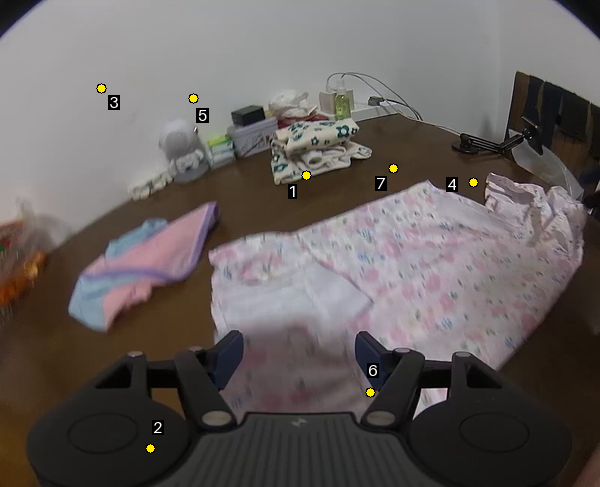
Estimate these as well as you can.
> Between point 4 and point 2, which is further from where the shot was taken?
point 4
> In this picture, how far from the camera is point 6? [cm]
roughly 19.1 centimetres
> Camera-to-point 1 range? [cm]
roughly 43.4 centimetres
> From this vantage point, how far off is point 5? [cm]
roughly 47.8 centimetres
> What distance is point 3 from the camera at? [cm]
roughly 36.1 centimetres
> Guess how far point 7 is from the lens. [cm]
roughly 42.0 centimetres
